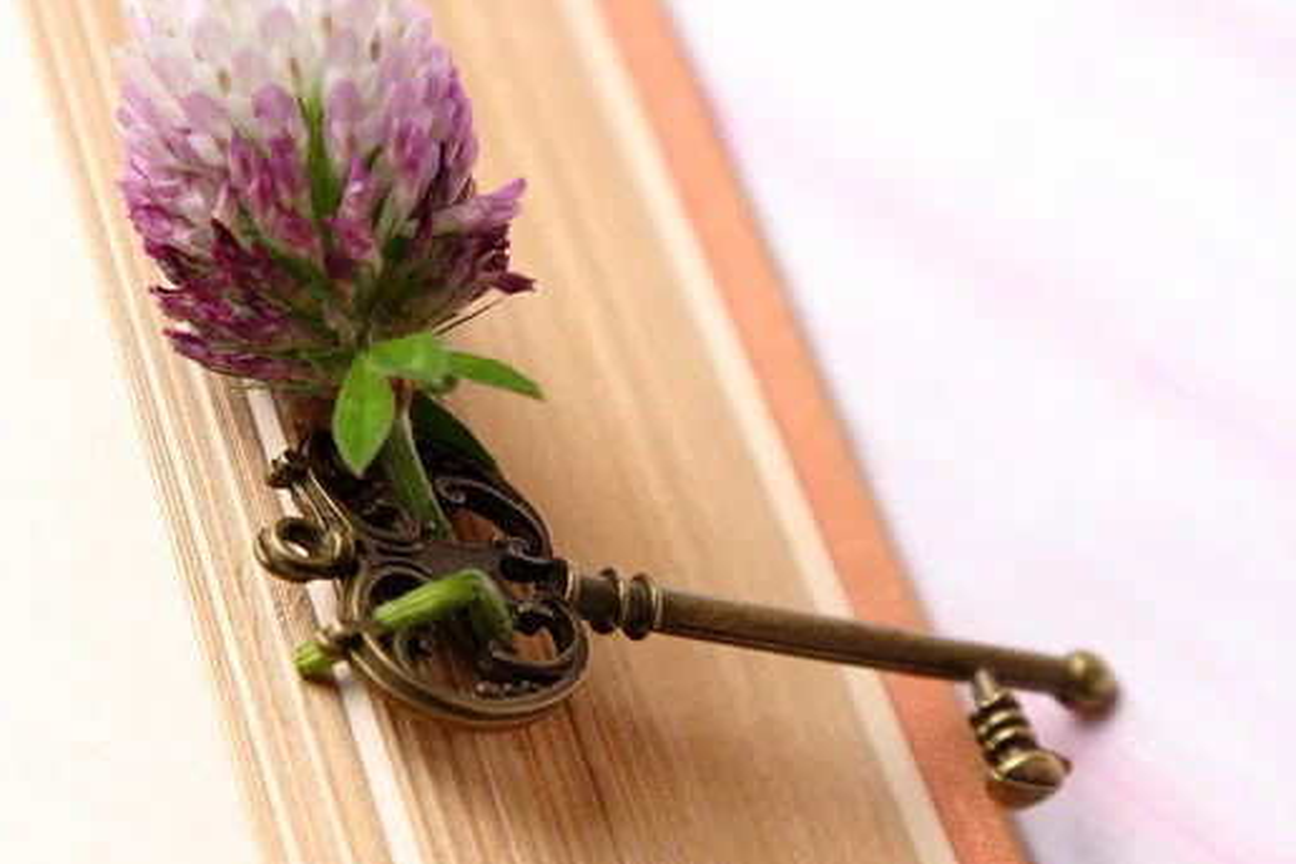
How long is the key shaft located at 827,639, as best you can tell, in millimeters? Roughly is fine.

40

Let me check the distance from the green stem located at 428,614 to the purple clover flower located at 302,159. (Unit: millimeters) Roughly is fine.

29

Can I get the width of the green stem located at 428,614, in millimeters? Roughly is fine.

2

